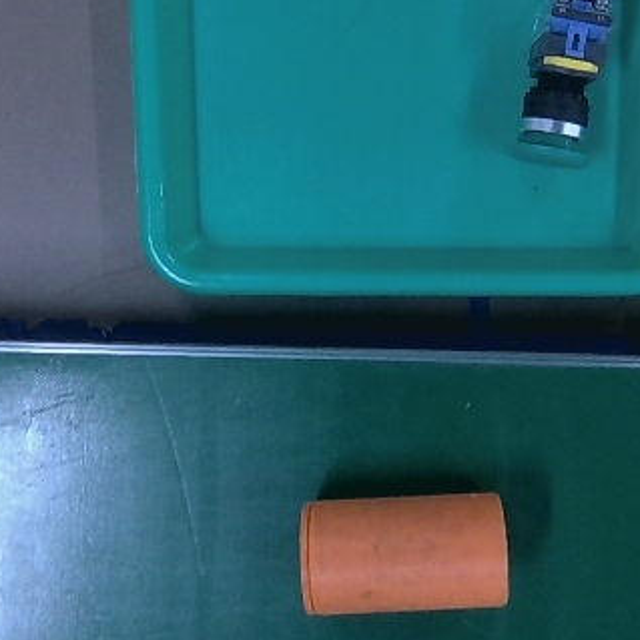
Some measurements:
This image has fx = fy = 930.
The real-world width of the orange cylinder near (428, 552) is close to 1.8 inches.
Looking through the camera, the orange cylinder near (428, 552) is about 14.6 inches away.
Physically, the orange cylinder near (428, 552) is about 3.2 inches in length.
